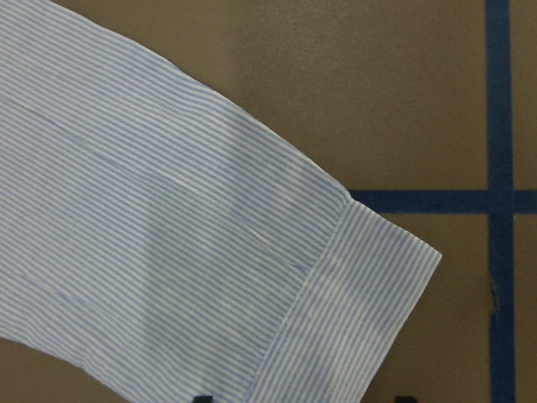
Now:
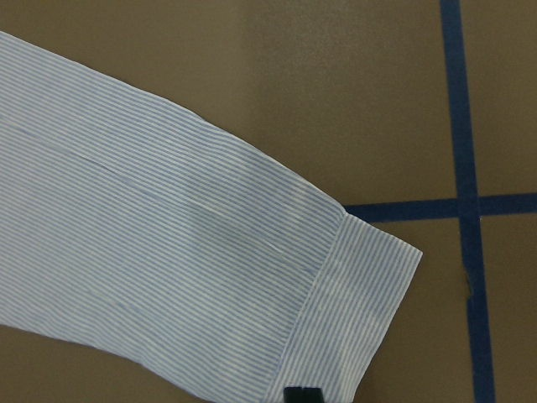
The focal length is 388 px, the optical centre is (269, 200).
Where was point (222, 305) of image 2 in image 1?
[189, 303]
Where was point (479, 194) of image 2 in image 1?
[515, 187]
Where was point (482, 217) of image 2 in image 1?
[516, 215]
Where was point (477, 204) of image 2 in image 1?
[512, 199]
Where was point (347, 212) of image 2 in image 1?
[353, 198]
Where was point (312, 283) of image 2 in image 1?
[303, 283]
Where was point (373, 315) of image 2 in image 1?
[375, 327]
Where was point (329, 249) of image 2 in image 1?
[326, 243]
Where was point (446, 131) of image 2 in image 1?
[481, 106]
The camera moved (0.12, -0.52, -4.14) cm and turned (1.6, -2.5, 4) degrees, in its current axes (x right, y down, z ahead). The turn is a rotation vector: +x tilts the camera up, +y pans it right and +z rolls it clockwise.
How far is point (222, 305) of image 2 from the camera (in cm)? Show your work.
Match in image 1: (189, 303)
Lens distortion: small
Without the rotation = (189, 303) rotated by (-1.6, 2.5, -4) degrees = (214, 319)
Parallax in y = 319 − 305 = 14 px
Pixels from centre = 319 − 200 = 119 px
Depth = (focal length × move down − pixels from centre × move ahead) ÷ parallax = (388 × (-0.52) − 119 × (-4.14)) ÷ 14 = (-201.76 − (-492.66)) ÷ 14 = 290.9 ÷ 14 = 20.8 cm
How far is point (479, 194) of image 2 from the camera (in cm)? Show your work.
Match in image 1: (515, 187)
Lens distortion: small
Without the rotation = (515, 187) rotated by (-1.6, 2.5, -4) degrees = (538, 179)
Parallax in x = 538 − 479 = 59 px
Pixels from centre = 538 − 269 = 269 px
Depth = (focal length × move right − pixels from centre × move ahead) ÷ parallax = (388 × 0.12 − 269 × (-4.14)) ÷ 59 = (46.56 − (-1113.66)) ÷ 59 = 1160.22 ÷ 59 = 19.7 cm
